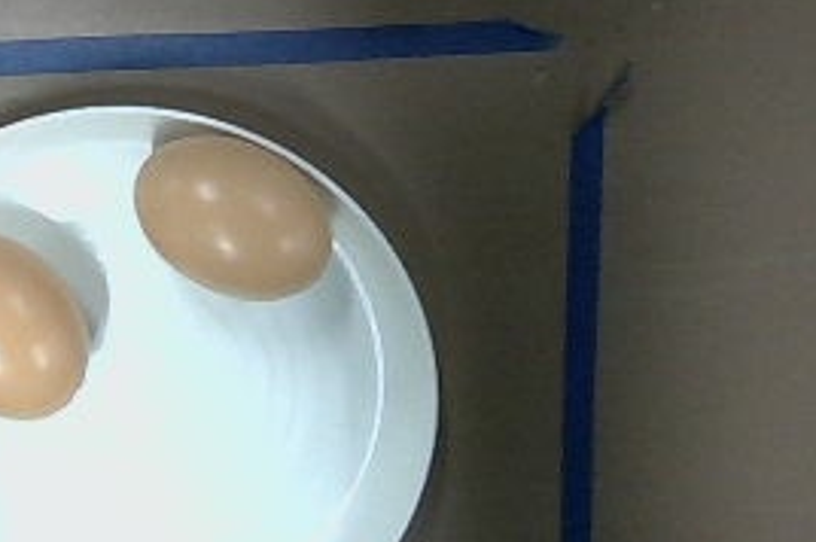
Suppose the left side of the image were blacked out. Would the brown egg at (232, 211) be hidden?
yes
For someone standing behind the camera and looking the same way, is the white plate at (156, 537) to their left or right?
left
